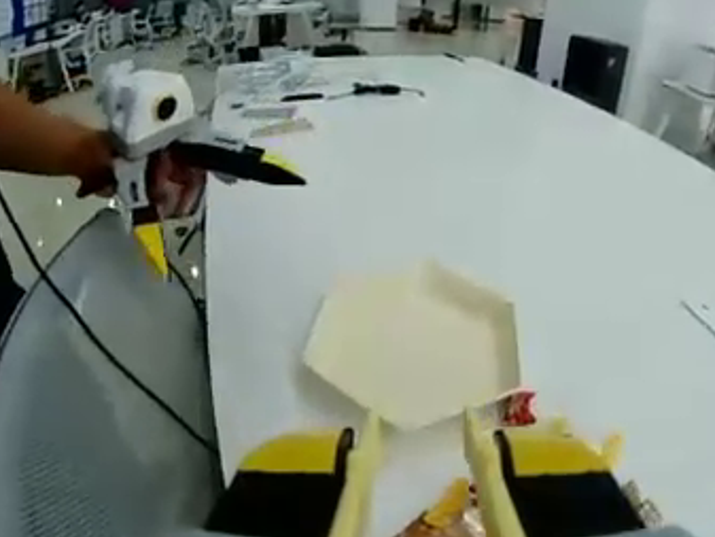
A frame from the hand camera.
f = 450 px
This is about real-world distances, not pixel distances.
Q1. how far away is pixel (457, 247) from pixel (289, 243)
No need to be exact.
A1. The direct distance between pixel (289, 243) and pixel (457, 247) works out to 23cm.

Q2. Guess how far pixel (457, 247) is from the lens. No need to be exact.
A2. Pixel (457, 247) sits 60cm from the camera.

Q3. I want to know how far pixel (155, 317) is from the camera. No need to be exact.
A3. The estimated depth of pixel (155, 317) from the camera is 42cm.

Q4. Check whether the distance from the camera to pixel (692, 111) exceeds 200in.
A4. No.

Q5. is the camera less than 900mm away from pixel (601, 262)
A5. Yes.

